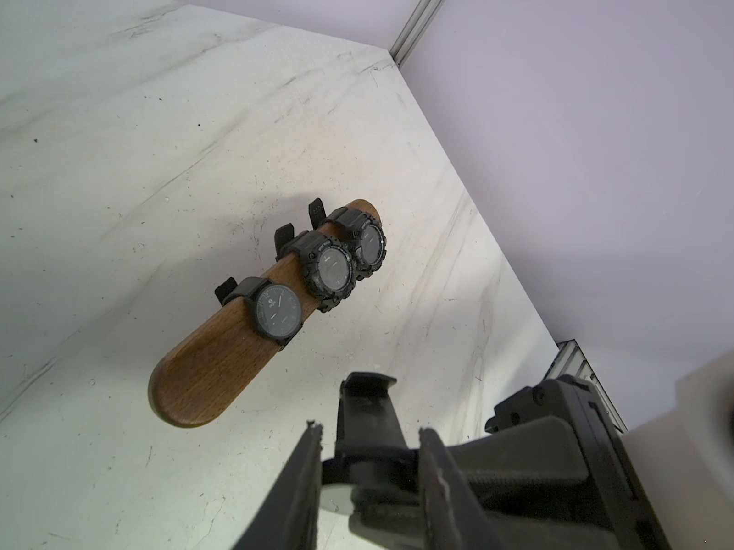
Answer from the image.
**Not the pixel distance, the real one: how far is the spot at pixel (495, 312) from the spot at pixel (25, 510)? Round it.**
roughly 22 inches

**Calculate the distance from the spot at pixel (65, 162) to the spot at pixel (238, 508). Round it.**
roughly 13 inches

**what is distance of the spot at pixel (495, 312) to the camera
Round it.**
roughly 21 inches

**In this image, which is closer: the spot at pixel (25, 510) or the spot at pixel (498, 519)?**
the spot at pixel (498, 519)

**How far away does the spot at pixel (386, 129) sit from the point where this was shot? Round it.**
roughly 22 inches

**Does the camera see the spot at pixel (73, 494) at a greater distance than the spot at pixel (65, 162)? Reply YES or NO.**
NO

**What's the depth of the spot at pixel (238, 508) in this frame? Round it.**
roughly 10 inches

